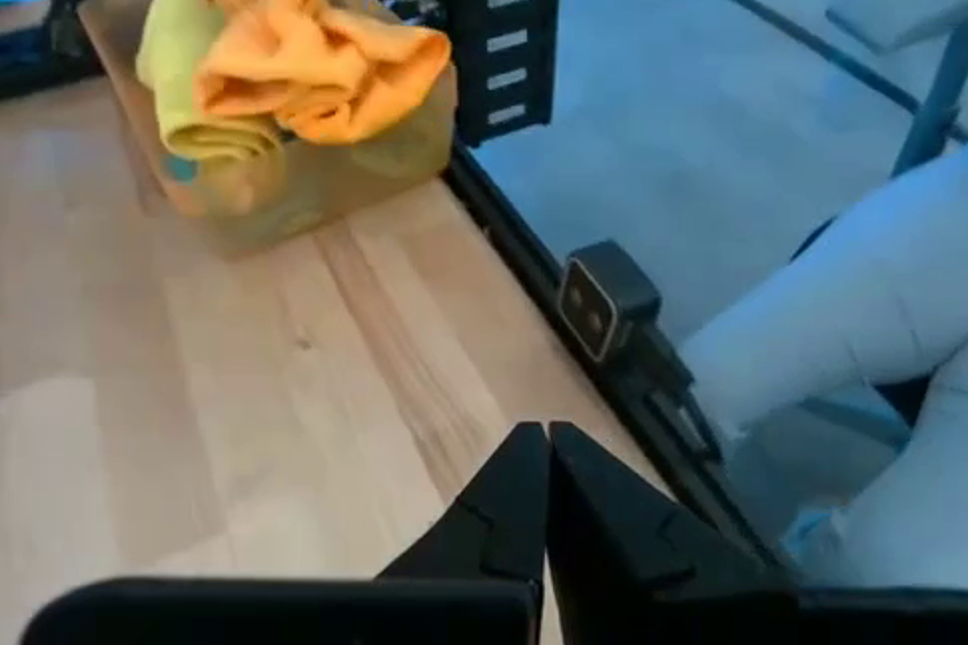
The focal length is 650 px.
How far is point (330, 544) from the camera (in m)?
0.291
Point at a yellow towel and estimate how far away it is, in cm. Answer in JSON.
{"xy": [202, 136], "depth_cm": 36.0}
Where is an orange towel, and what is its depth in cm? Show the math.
Location: (330, 68)
Edges: (222, 35), (428, 90)
Span in the image = √((428 − 222)² + (90 − 35)²) = 213 px
Physical span ≈ 11.7 cm
Depth = focal length × physical span / span in the image = 650 × 11.7 / 213 = 35.7 cm
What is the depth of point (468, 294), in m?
0.379
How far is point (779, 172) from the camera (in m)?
1.452
